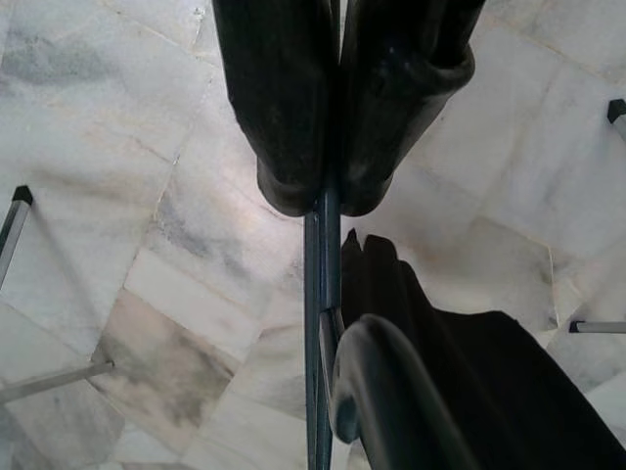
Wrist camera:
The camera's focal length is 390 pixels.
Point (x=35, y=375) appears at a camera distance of 93 cm.
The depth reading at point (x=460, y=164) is 70 cm.
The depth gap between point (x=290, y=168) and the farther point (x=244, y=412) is 88 cm.
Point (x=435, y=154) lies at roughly 69 cm from the camera.
